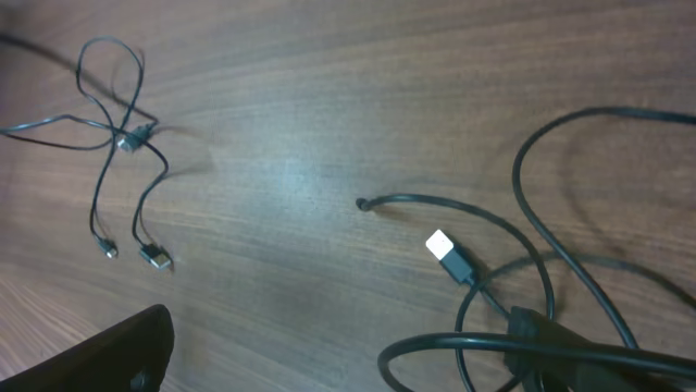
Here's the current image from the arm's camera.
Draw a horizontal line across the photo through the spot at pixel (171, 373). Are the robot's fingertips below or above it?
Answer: Above
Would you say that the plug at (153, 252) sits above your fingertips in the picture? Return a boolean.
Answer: True
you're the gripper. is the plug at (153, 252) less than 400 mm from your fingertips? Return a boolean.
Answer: True
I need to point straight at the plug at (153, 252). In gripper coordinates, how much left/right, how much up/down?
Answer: Left by 182 mm and down by 115 mm
